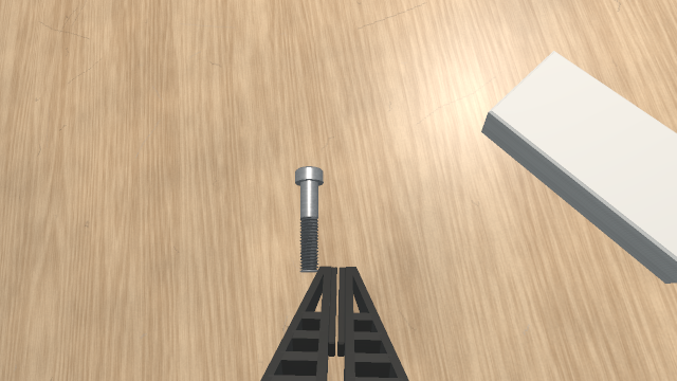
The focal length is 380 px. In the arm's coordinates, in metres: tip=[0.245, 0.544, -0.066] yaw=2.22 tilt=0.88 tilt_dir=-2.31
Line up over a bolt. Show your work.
Bolt: at (309, 215)
Spot straight below the gripper: (341, 274)
Offset right in the image ≈ -0.012 m
Offset up in the image ≈ 0.023 m
Image right, in the arm's axes = (cos(yaw), sin(yaw)) = (cos(2.22), sin(2.22)) = (-0.605, 0.797)
Image up, in the arm's axes = (-sin(yaw), cos(yaw)) = (-0.797, -0.605)
Move = offset right × image right + offset up × image up = -0.012 × (-0.605, 0.797) + 0.023 × (-0.797, -0.605) = (-0.011, -0.023) m
Goal = tip + move = (0.245, 0.544) + (-0.011, -0.023) = (0.234, 0.521) m
Distance to move = √((-0.011)² + (-0.023)²) = 0.025 m
Lined up to begin with (within 0.02 m)? 0.025 ≥ 0.02, so no
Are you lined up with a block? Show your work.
Block: at (595, 156)
Spot straight below the gripper: (341, 274)
Offset right in the image ≈ 0.093 m
Offset up in the image ≈ 0.040 m
Image right, in the arm's axes = (cos(yaw), sin(yaw)) = (cos(2.22), sin(2.22)) = (-0.605, 0.797)
Image up, in the arm's axes = (-sin(yaw), cos(yaw)) = (-0.797, -0.605)
Move = offset right × image right + offset up × image up = 0.093 × (-0.605, 0.797) + 0.040 × (-0.797, -0.605) = (-0.088, 0.050) m
Goal = tip + move = (0.245, 0.544) + (-0.088, 0.050) = (0.157, 0.594) m
Distance to move = √((-0.088)² + 0.050²) = 0.101 m
Lined up (within 0.02 m)? 0.101 ≥ 0.02, so no
